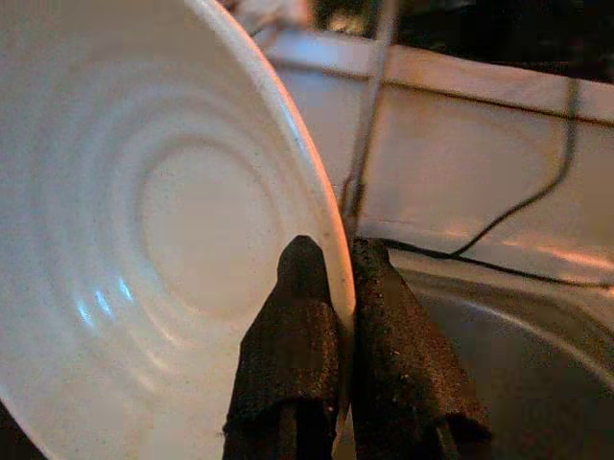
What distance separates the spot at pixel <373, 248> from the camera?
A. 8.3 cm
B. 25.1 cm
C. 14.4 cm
A
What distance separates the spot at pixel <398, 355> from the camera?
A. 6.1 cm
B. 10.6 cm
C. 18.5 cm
A
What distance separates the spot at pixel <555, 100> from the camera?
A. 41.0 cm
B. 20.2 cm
A
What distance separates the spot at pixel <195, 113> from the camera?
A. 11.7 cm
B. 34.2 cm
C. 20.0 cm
A
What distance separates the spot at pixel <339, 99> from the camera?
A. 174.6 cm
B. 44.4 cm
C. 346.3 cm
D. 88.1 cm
B
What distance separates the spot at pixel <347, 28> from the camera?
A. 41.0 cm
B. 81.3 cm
A
